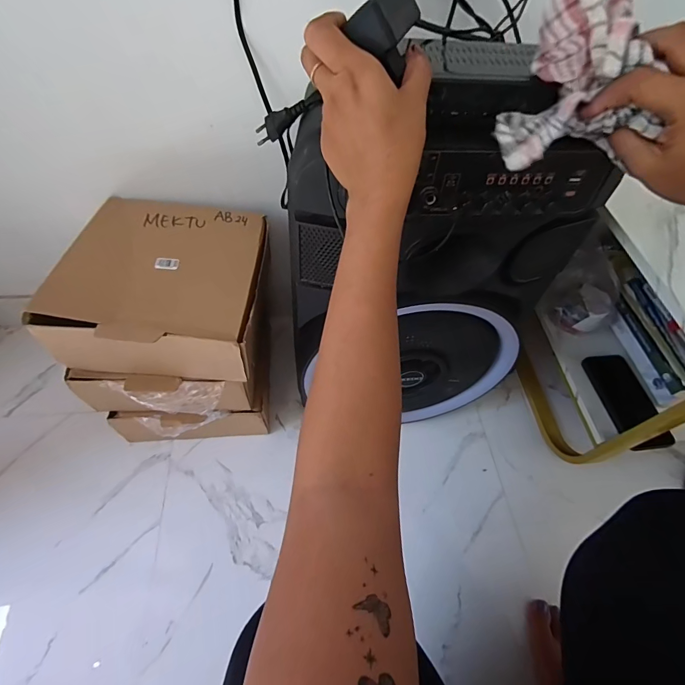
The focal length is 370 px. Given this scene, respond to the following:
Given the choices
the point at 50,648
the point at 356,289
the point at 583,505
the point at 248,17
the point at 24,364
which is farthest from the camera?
the point at 24,364

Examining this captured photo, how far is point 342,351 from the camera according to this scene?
0.872 feet

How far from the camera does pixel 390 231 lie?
0.28 m

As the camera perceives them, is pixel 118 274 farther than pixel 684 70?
Yes

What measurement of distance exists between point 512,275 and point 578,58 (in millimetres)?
214

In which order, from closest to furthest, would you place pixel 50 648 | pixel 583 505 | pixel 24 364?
1. pixel 50 648
2. pixel 583 505
3. pixel 24 364

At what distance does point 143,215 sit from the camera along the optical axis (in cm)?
58.1

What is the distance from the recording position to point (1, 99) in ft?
1.58

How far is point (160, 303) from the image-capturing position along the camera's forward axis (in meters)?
0.50

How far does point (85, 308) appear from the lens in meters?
0.46

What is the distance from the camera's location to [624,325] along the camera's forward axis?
0.70 metres

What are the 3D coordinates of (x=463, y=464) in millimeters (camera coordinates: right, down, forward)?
(225, 230, 699)

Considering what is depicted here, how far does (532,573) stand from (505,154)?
625mm

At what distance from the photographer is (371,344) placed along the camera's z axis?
267 millimetres

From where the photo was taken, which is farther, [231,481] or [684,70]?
[231,481]

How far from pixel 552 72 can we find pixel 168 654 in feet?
2.59

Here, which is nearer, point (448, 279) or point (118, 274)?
point (448, 279)

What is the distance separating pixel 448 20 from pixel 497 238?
0.27m

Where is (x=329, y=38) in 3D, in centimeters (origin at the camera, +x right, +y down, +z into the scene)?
(-1.0, -21.1, 26.7)

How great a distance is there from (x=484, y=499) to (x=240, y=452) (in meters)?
0.45

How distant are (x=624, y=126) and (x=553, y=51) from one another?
8.0 cm

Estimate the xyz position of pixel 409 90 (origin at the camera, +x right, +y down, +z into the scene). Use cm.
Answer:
(4.8, -18.2, 27.8)

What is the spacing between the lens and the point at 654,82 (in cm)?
27.3
